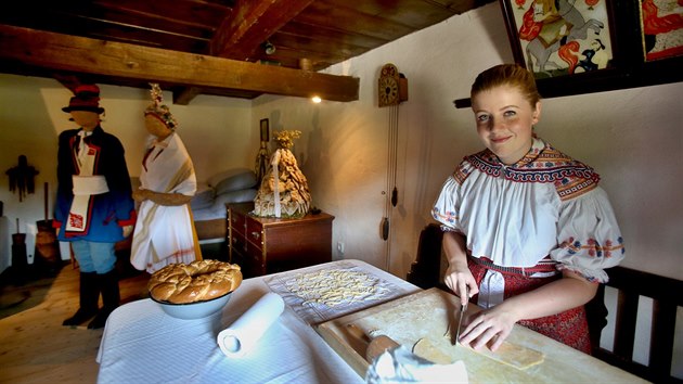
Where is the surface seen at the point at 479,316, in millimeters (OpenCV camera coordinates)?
(295, 265, 682)

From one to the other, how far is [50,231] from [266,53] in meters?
2.85

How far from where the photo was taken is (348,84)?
6.99ft

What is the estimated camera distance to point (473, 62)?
1.42m

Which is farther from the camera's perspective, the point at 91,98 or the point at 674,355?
the point at 91,98

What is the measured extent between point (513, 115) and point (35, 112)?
13.8ft

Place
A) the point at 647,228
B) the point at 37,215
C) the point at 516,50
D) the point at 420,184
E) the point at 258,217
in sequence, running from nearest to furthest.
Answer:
the point at 647,228, the point at 516,50, the point at 420,184, the point at 258,217, the point at 37,215

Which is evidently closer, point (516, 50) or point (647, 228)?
point (647, 228)

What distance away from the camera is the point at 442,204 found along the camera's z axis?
1.01m

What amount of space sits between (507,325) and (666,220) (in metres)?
0.70

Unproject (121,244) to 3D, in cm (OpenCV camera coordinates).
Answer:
(-200, 48, 291)

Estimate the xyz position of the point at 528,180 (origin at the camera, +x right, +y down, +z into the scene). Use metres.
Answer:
(0.49, -0.03, 0.83)

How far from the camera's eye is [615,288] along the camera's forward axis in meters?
1.03

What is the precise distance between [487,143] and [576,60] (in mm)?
518

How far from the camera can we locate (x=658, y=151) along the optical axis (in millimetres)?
944

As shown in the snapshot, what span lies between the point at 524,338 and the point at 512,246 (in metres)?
0.23

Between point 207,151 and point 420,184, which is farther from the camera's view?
point 207,151

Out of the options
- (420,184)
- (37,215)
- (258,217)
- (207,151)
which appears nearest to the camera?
(420,184)

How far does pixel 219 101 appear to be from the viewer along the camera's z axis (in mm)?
4059

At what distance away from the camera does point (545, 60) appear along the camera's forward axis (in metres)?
1.11

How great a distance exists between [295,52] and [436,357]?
197 centimetres

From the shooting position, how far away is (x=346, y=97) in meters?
2.15

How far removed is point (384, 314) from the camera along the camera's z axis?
772 millimetres
